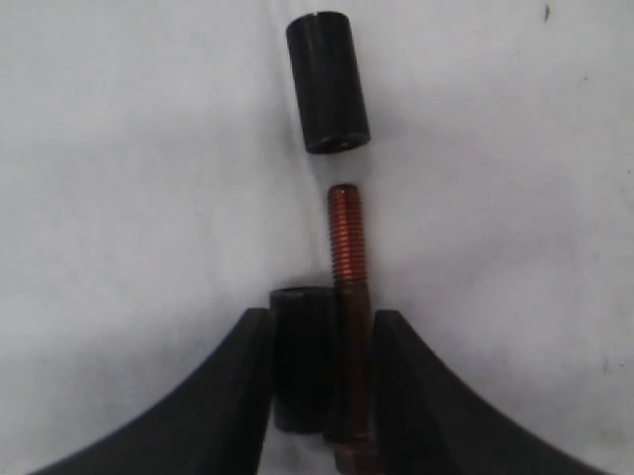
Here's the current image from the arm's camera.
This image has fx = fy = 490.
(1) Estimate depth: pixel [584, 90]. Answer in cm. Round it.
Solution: 14 centimeters
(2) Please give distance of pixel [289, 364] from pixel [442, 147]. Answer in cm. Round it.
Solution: 7 centimeters
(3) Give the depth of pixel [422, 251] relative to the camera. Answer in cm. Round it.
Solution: 13 centimeters
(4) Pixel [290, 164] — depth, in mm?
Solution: 127 millimeters
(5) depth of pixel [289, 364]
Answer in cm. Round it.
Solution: 11 centimeters
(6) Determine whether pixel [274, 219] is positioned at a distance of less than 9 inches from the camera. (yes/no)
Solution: yes
